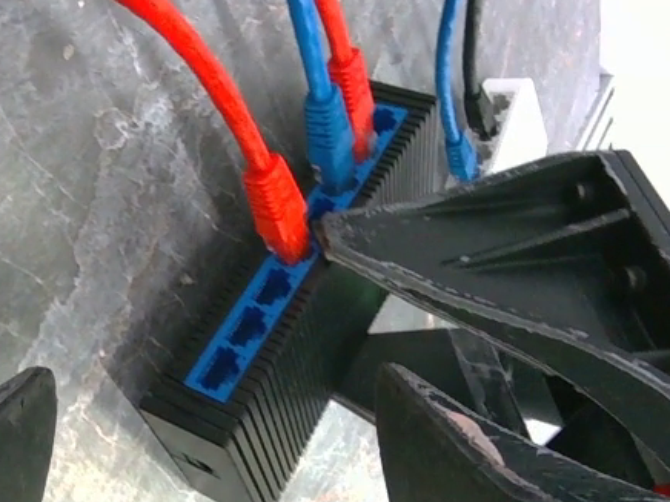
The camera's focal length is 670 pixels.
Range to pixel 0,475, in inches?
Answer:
Depth: 4.0 inches.
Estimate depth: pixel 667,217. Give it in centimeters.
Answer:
It's 18.7 centimeters away.
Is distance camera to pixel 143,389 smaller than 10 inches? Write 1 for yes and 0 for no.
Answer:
1
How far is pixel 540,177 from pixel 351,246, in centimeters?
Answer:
Around 5.7 centimeters, point to point.
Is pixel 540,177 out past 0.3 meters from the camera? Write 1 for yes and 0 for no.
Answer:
0
